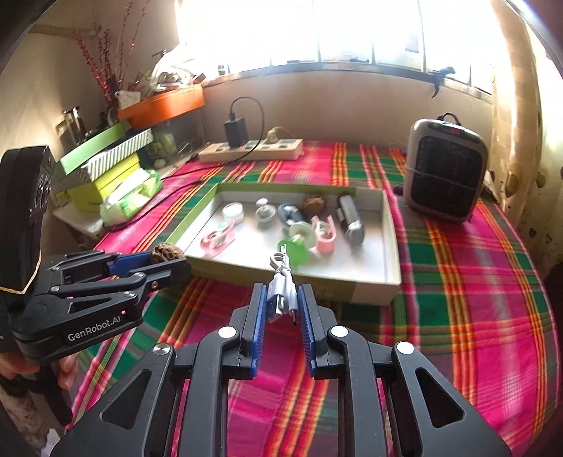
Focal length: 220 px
(1) Length of the straight line joining pixel (412, 349) and pixel (273, 160)?
1: 68.3 centimeters
2: 165.7 centimeters
3: 106.4 centimeters
4: 43.8 centimeters
Solution: 4: 43.8 centimeters
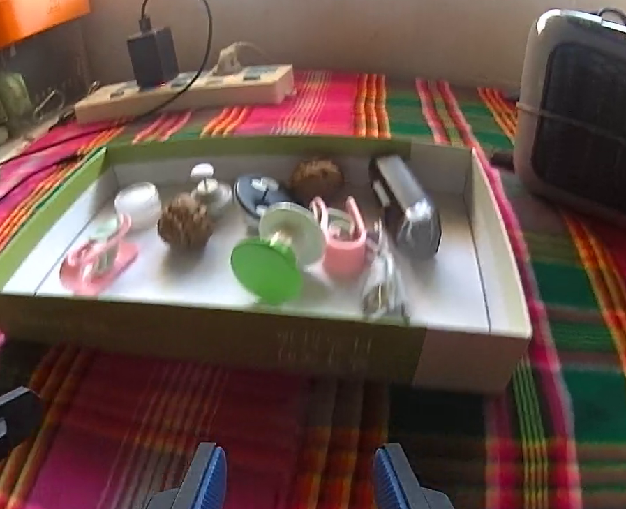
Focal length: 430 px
(2) Length of the straight line joining pixel (54, 178) and pixel (349, 278)?
1: 29.0 centimeters
2: 15.8 centimeters
Solution: 1: 29.0 centimeters
